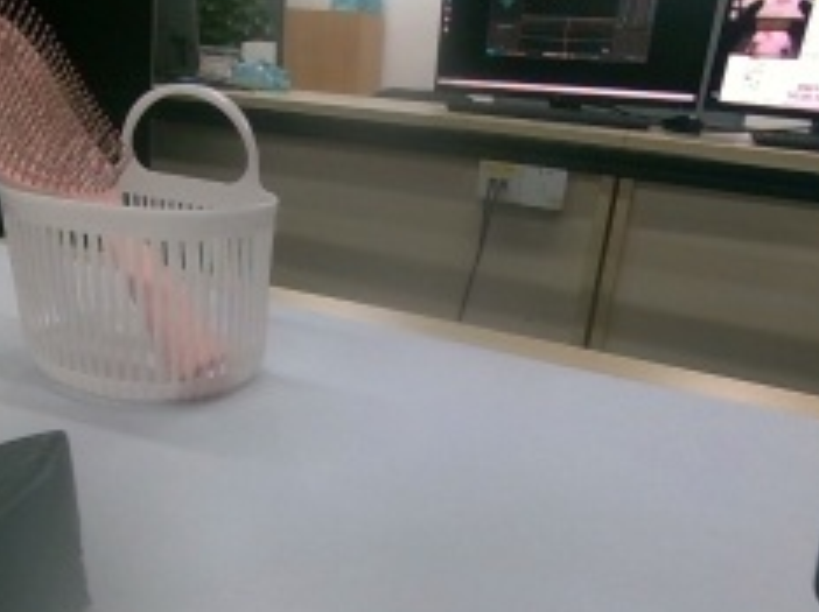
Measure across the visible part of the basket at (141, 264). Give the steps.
Physical size: about 12.4 cm
Edge pixels: (15, 270), (270, 226)
Apparent size = sqrt((270 - 15)^2 + (270 - 226)^2) = 259 px
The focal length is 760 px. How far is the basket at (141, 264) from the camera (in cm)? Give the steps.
Distance from the camera = focal length * physical size / apparent size = 760 * 12.4 / 259 = 36.4 cm
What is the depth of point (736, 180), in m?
1.36
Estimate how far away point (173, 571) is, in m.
0.25
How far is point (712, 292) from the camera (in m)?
1.45
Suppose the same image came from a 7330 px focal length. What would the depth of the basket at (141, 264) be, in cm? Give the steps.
Distance from the camera = focal length * physical size / apparent size = 7330 * 12.4 / 259 = 350.9 cm
